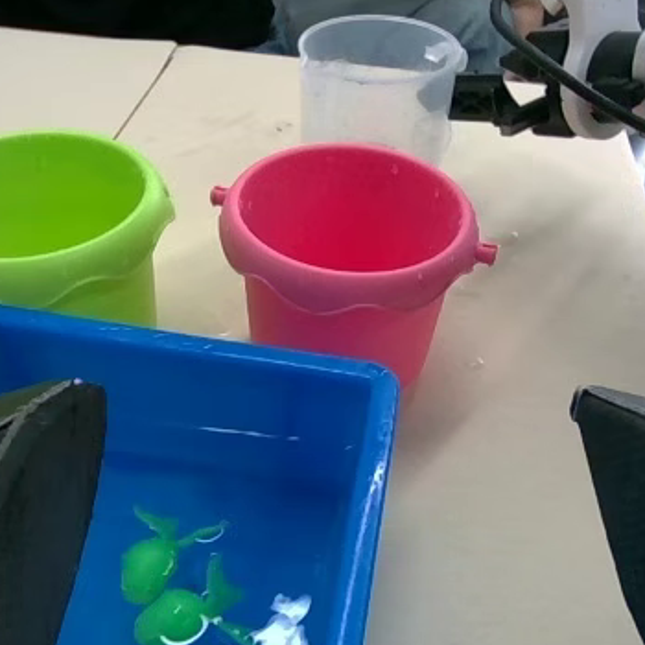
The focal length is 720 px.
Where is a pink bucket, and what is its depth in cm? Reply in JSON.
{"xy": [349, 238], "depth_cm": 37.3}
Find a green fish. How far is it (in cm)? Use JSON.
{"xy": [148, 564], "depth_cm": 26.2}
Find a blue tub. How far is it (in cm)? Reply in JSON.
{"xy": [266, 441], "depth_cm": 27.8}
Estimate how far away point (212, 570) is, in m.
0.272
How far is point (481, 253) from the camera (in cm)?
35.4
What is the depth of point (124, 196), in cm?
35.5
